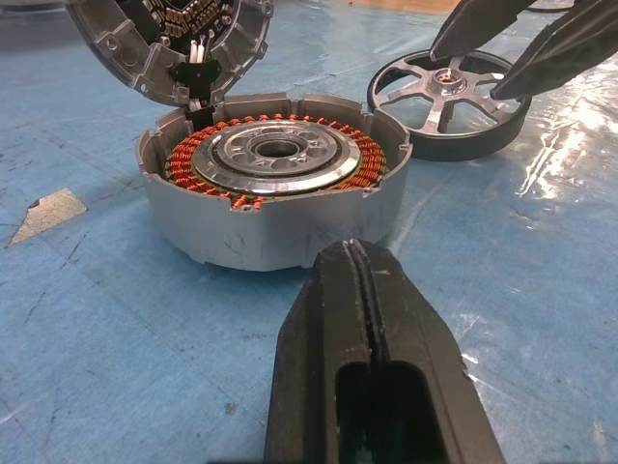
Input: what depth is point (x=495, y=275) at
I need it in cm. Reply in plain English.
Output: The photo places point (x=495, y=275) at a depth of 12.5 cm.
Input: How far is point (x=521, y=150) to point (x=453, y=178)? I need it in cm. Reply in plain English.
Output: The distance of point (x=521, y=150) from point (x=453, y=178) is about 5.7 cm.
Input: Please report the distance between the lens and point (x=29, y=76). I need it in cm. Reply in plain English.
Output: Measured from the camera, point (x=29, y=76) is 29.4 cm away.
